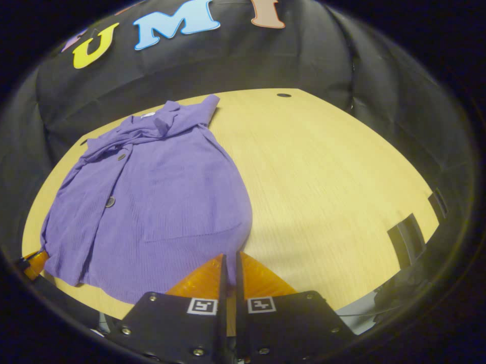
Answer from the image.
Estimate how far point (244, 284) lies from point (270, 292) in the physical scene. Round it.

2 centimetres.

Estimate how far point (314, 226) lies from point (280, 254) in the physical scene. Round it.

5 centimetres.

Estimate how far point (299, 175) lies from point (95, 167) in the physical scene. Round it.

40 centimetres.

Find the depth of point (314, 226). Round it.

15 centimetres.

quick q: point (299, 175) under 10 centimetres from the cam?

No.

